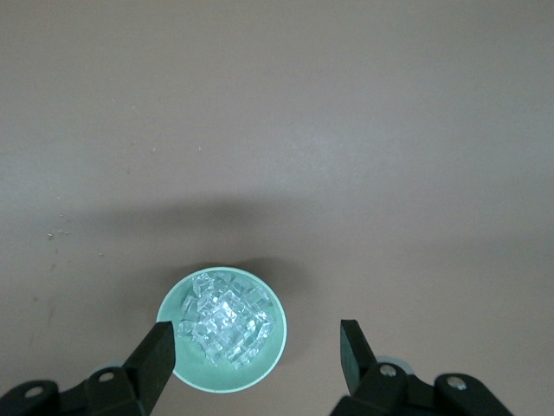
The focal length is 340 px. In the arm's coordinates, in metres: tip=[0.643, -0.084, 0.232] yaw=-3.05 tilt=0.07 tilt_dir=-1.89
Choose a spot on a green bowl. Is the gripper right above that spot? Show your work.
Green bowl: at (193, 368)
Going straight down, the gripper lands at: (262, 249)
Offset right in the picture ≈ -0.078 m
Offset up in the picture ≈ -0.124 m
Picture right, in the arm's axes = (cos(yaw), sin(yaw)) = (cos(-3.05), sin(-3.05)) = (-0.996, -0.091)
Picture up, in the arm's axes = (-sin(yaw), cos(yaw)) = (0.091, -0.996)
Move = offset right * picture right + offset up * picture up = -0.078 * (-0.996, -0.091) + (-0.124) * (0.091, -0.996) = (0.066, 0.131) m
Goal = tip + move = (0.643, -0.084) + (0.066, 0.131) = (0.709, 0.047) m
Distance to move = sqrt(0.066^2 + 0.131^2) = 0.147 m
Lined up (within 0.02 m)? 0.147 >= 0.02, so no
